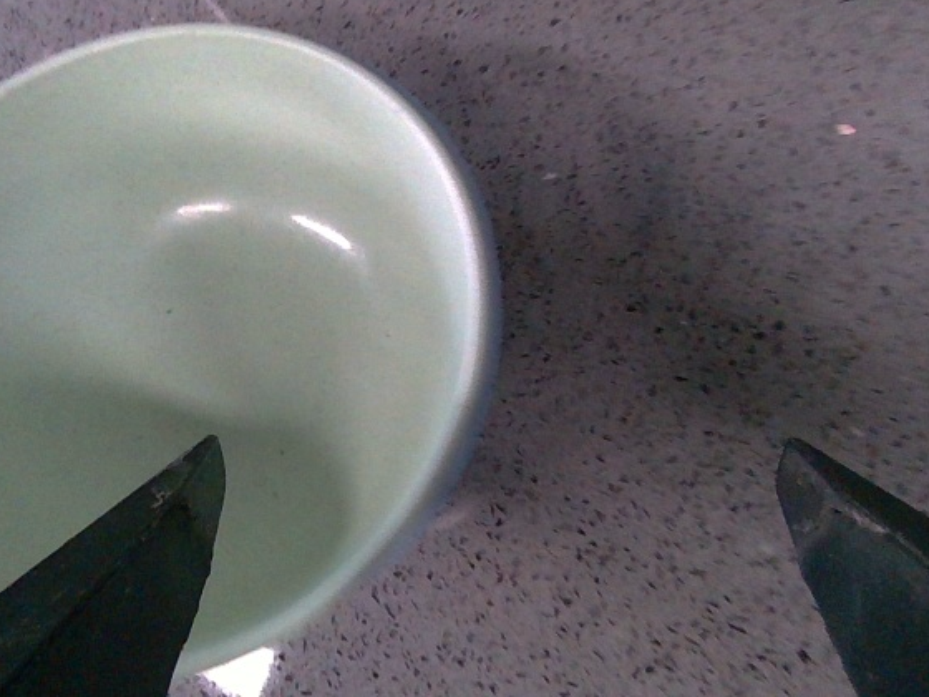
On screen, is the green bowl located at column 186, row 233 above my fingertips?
yes
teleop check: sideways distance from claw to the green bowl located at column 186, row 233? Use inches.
3.3in to the left
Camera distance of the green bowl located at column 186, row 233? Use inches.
7.9in
